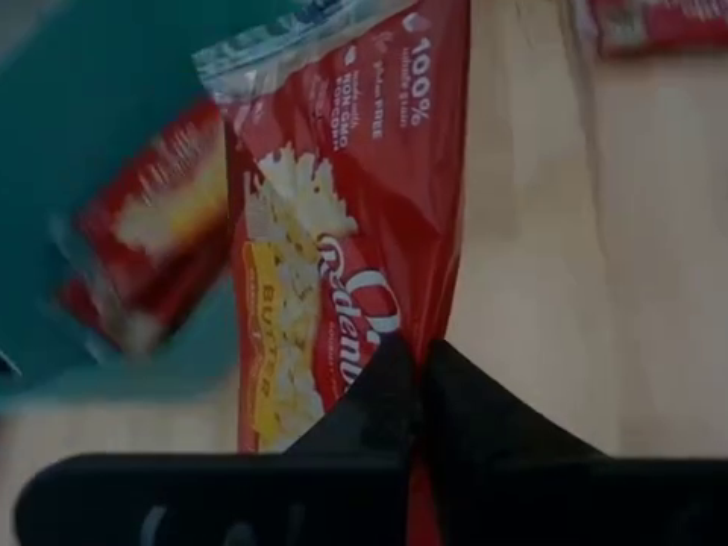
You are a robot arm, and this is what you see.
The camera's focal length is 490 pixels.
Which is closer to the camera if you compare pixel [627, 338] and the point at [25, 182]?
pixel [627, 338]

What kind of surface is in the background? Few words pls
Light, wood-look surface

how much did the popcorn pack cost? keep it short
Can't tell from the photo

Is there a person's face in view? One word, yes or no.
No

